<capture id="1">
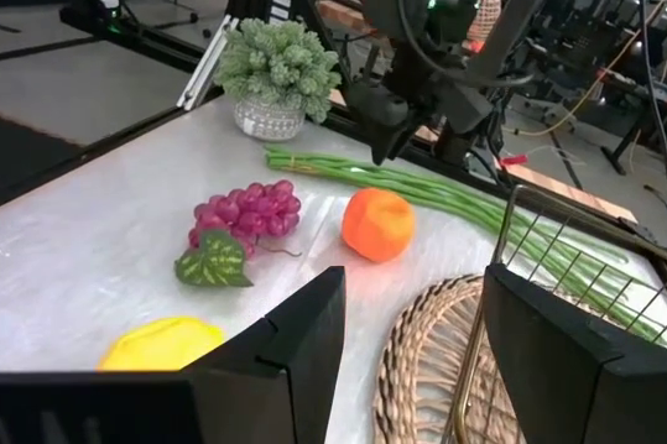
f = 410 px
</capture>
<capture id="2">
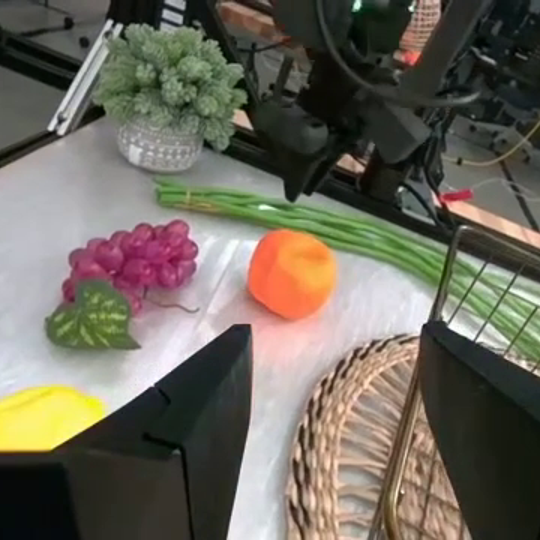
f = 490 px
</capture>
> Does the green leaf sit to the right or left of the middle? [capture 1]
left
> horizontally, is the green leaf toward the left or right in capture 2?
left
